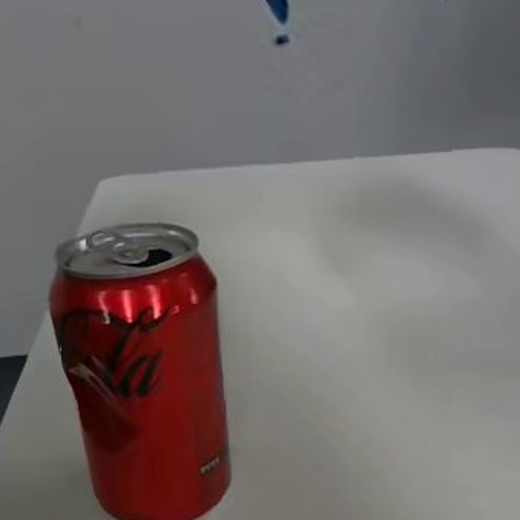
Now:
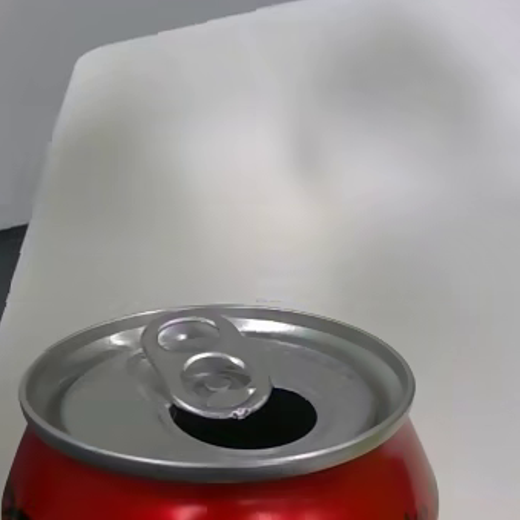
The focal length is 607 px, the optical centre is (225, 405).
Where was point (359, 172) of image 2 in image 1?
[390, 268]
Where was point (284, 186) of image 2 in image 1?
[320, 272]
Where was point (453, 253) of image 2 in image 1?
[499, 329]
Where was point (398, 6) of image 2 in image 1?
[394, 168]
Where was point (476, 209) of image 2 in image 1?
[509, 299]
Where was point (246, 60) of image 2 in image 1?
[263, 189]
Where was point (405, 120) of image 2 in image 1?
[423, 237]
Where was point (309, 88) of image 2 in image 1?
[327, 211]
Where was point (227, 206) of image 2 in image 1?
[266, 282]
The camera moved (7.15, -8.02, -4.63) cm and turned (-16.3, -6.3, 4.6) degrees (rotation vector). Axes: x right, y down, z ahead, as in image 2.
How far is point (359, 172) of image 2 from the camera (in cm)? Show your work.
Match in image 1: (390, 268)
Lens distortion: small
Without the rotation = (390, 268) rotated by (16.3, 6.3, -4.6) degrees = (469, 40)
Shift in y = 40 - 172 = -132 px
Pixels from centre = 40 - 405 = -365 px
Depth = (focal length × move down - pixels from centre × move ahead) / shift = (607 × (-8.02) - (-365) × (-4.63)) / (-132) = (-4868.14 - 1689.95) / (-132) = -6558.09 / (-132) = 49.7 cm
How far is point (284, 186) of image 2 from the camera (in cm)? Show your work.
Match in image 1: (320, 272)
Lens distortion: small
Without the rotation = (320, 272) rotated by (16.3, 6.3, -4.6) degrees = (385, 55)
Shift in y = 55 - 186 = -131 px
Pixels from centre = 55 - 405 = -350 px
Depth = (focal length × move down - pixels from centre × move ahead) / shift = (607 × (-8.02) - (-350) × (-4.63)) / (-131) = (-4868.14 - 1620.5) / (-131) = -6488.64 / (-131) = 49.5 cm
